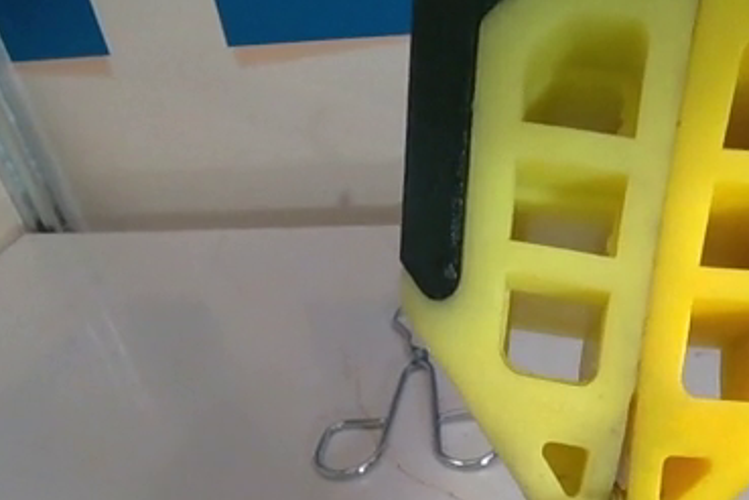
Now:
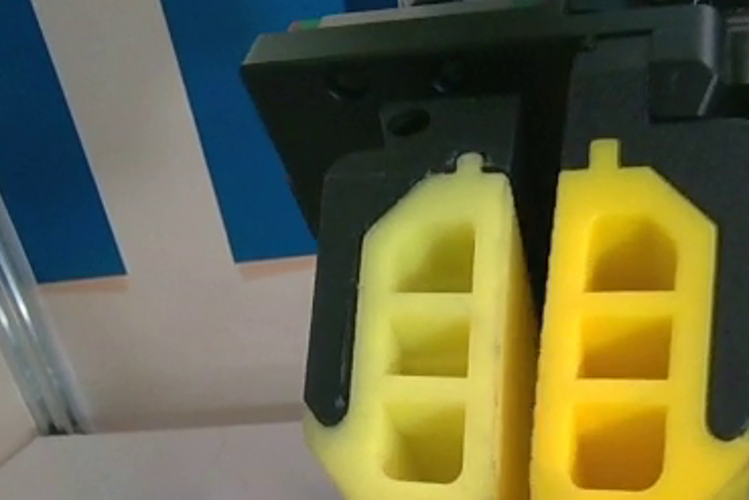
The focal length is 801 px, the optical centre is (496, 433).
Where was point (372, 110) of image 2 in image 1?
moved
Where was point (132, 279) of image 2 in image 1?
[116, 61]
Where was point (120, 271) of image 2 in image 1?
[102, 51]
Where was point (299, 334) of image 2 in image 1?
[299, 132]
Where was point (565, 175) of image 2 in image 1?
moved
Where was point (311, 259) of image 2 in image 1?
[312, 45]
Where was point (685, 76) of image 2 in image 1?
moved
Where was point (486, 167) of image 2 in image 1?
moved
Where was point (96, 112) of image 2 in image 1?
out of view
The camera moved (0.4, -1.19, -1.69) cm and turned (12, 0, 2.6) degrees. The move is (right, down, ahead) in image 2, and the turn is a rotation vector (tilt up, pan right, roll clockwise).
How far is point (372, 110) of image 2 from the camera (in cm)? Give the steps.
Same point in image 1: it moved, so can't triangulate
Estimated depth ≈ 11.9 cm
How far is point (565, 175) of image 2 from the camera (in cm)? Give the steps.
Same point in image 1: it moved, so can't triangulate
Estimated depth ≈ 9.9 cm
